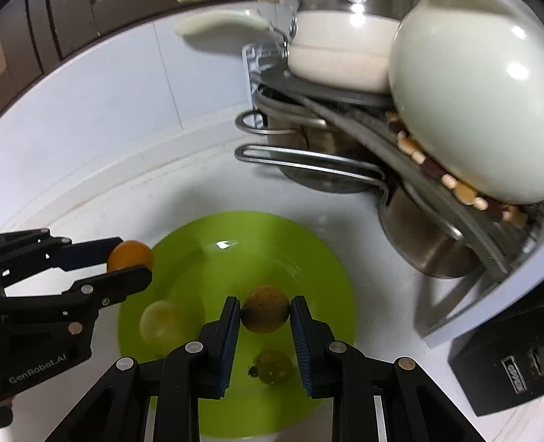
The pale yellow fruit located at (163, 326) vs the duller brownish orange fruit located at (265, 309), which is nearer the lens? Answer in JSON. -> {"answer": "duller brownish orange fruit"}
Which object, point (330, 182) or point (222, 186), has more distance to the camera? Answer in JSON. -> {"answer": "point (222, 186)"}
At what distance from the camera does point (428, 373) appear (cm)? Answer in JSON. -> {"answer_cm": 14.5}
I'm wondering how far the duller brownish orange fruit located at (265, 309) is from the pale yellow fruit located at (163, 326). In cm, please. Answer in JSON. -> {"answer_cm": 9.8}
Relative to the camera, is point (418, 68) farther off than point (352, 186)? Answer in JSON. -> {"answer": false}
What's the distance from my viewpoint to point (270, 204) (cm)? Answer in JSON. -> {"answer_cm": 29.4}
